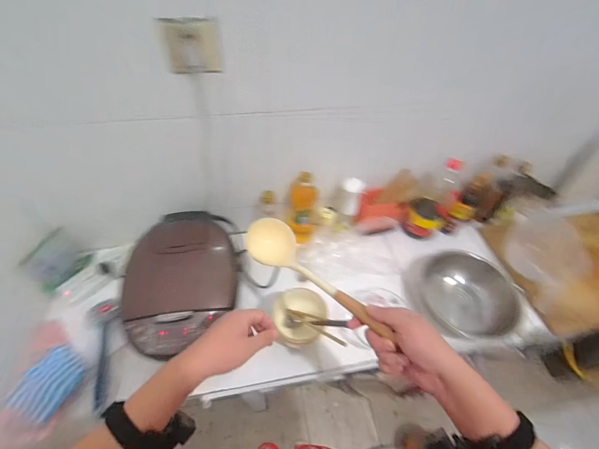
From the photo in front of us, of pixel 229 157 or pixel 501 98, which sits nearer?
pixel 229 157

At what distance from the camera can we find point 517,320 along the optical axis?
77.2 centimetres

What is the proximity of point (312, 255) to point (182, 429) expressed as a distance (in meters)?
0.491

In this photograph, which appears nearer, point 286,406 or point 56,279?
point 56,279

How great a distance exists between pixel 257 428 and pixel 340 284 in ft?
3.159

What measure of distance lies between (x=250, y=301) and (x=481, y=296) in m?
0.636

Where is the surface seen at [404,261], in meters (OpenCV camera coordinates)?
(0.342, 0.123, 0.946)

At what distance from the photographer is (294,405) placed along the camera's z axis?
1349mm

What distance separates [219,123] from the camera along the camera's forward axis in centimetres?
65.3

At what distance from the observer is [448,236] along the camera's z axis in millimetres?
972

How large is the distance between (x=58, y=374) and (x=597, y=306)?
6.165 feet

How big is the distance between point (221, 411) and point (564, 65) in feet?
6.414

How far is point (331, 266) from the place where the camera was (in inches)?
31.05

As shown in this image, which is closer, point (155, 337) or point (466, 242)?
point (155, 337)

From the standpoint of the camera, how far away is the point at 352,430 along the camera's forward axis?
51.98 inches

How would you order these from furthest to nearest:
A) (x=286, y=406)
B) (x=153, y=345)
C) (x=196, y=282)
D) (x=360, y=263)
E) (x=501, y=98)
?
(x=286, y=406) → (x=501, y=98) → (x=360, y=263) → (x=196, y=282) → (x=153, y=345)

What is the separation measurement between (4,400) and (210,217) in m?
0.541

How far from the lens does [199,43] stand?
0.511 m

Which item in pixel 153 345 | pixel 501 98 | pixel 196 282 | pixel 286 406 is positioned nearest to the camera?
pixel 153 345

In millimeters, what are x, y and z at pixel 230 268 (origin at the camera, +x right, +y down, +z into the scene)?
(-156, 100, 652)

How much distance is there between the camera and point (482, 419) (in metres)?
0.318

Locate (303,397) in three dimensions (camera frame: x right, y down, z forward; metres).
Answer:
(0.017, 0.822, 1.369)

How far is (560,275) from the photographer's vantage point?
2.881 ft
